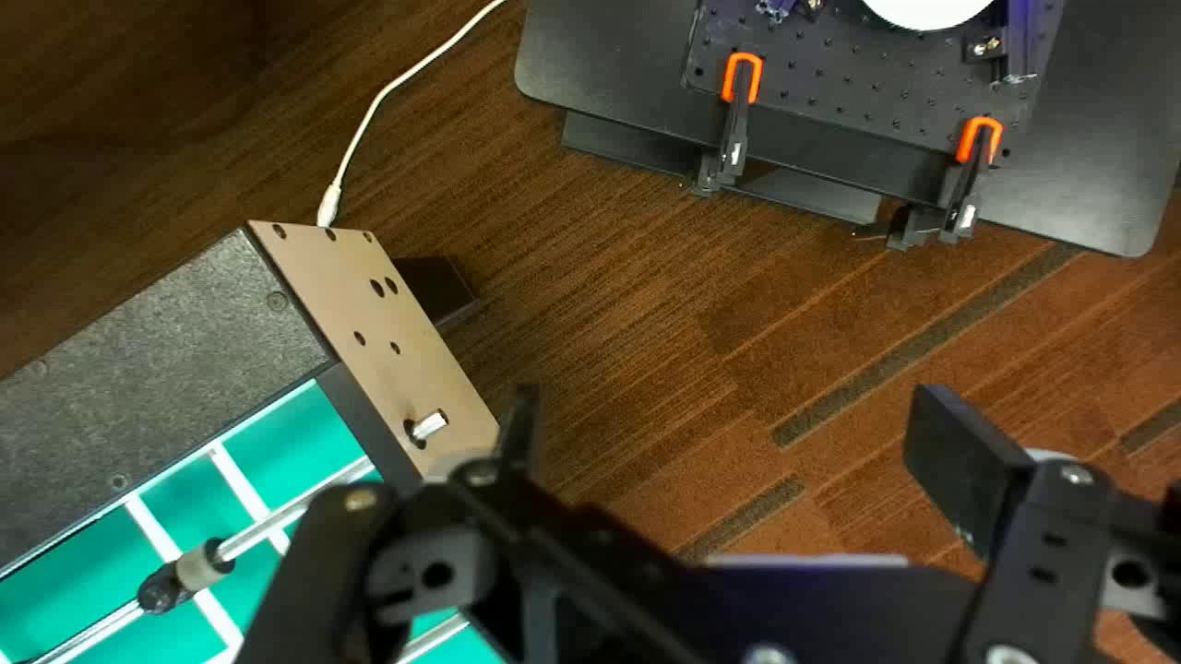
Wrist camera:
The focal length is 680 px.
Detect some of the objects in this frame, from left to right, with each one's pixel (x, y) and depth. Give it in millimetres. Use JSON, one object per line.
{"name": "white cable", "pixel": [327, 213], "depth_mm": 1303}
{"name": "black perforated board", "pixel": [850, 67], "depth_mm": 585}

